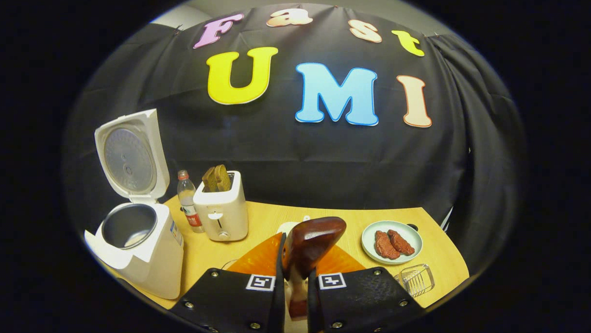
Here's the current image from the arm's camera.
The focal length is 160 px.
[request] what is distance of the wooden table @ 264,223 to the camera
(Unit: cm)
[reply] Roughly 46.4 centimeters.
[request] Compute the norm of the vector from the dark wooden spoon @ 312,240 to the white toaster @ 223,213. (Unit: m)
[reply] Best guess: 0.318 meters.
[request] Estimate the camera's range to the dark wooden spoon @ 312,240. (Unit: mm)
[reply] The dark wooden spoon @ 312,240 sits about 65 millimeters away.
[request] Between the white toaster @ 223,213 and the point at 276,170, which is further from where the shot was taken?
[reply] That would be the point at 276,170.
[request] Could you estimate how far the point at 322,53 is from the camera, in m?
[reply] Looks like 0.503 meters.
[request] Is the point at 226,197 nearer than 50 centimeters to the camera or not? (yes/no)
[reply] Yes.
